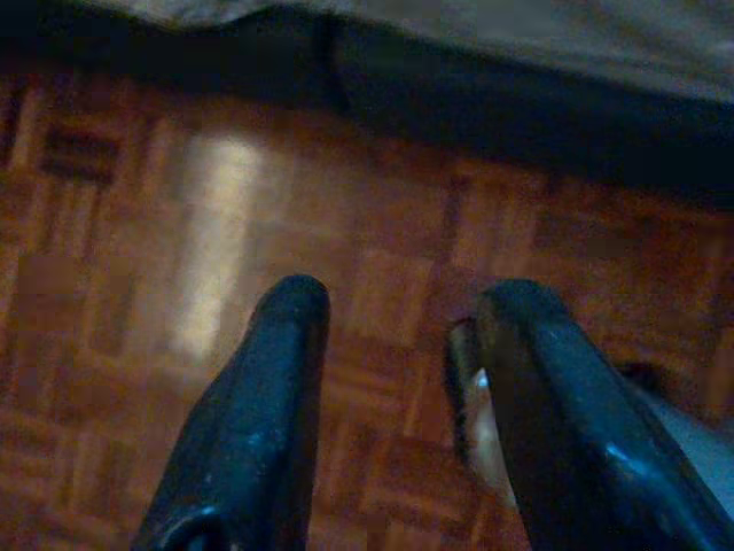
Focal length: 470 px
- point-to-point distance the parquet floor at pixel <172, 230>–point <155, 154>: 5 inches
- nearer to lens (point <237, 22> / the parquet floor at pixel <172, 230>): Point <237, 22>
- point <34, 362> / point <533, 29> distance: 32 inches
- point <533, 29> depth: 13 inches
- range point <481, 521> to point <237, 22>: 28 inches
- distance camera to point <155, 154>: 28 inches
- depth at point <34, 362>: 28 inches
